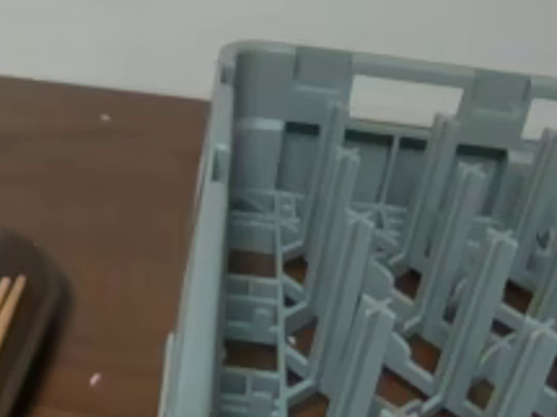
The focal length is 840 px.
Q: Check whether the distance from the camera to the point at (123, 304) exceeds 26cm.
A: yes
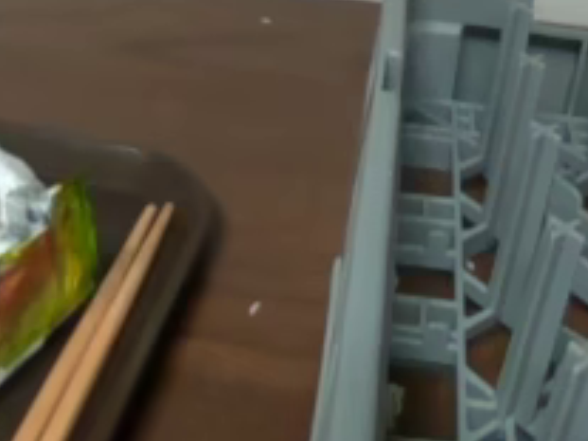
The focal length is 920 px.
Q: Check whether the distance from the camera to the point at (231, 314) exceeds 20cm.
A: yes
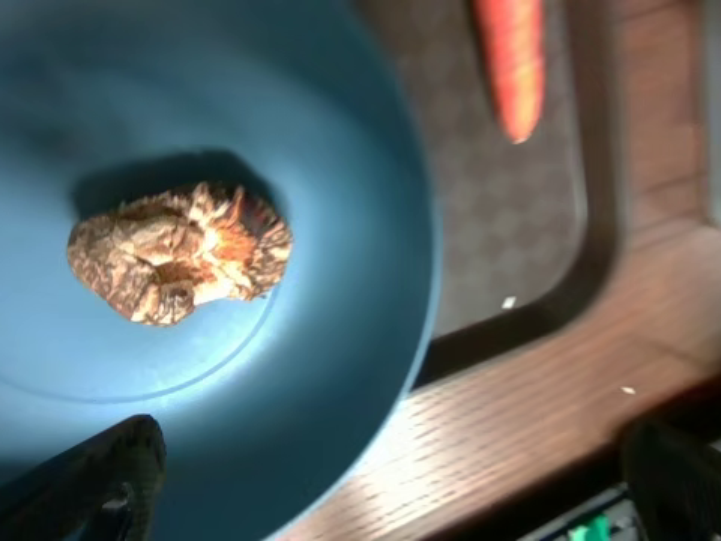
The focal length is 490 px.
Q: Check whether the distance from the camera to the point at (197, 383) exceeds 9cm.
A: yes
